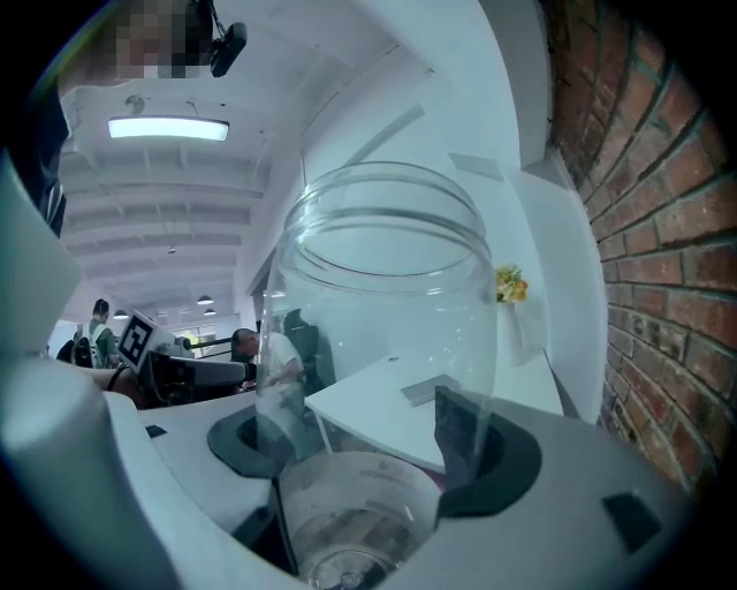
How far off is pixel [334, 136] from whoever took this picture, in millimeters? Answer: Approx. 1173 mm.
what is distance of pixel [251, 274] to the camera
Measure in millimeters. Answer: Approx. 3220 mm.
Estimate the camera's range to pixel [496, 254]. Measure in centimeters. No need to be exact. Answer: Approx. 63 cm.
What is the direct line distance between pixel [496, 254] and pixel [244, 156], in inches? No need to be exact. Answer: Approx. 124 in.
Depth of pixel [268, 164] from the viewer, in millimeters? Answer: Approx. 2096 mm.
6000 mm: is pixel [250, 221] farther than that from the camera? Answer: Nope.
